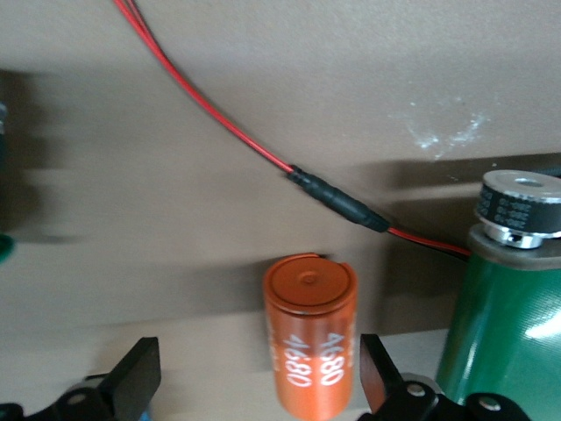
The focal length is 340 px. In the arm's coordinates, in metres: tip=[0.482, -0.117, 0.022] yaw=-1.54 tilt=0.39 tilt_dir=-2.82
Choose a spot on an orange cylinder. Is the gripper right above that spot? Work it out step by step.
Orange cylinder: at (310, 289)
Going straight down, the gripper lands at: (257, 297)
Error right in the image ≈ 0.025 m
Error up in the image ≈ 0.024 m
Image right, in the arm's axes = (cos(yaw), sin(yaw)) = (cos(-1.54), sin(-1.54)) = (0.031, -1.000)
Image up, in the arm's axes = (-sin(yaw), cos(yaw)) = (1.000, 0.031)
Move = error right × image right + error up × image up = 0.025 × (0.031, -1.000) + 0.024 × (1.000, 0.031) = (0.025, -0.024) m
Goal = tip + move = (0.482, -0.117) + (0.025, -0.024) = (0.507, -0.141) m
Length of the move = √(0.025² + (-0.024)²) = 0.035 m
Lined up (within 0.02 m)? 0.035 ≥ 0.02, so no
